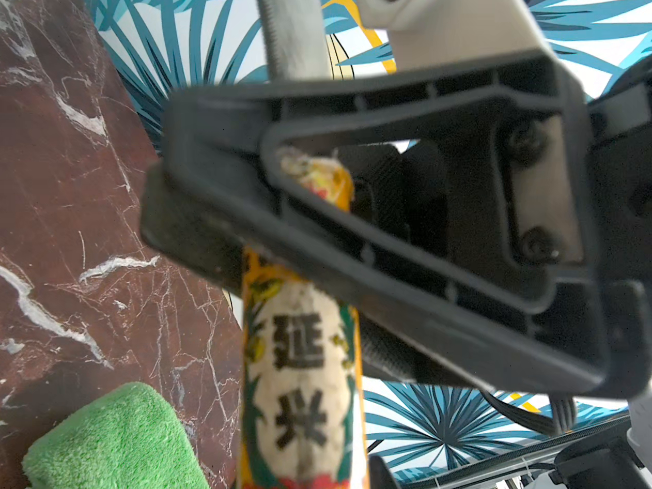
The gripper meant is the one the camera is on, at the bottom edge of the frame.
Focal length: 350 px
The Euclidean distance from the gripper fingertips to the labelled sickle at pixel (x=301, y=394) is 51 mm.
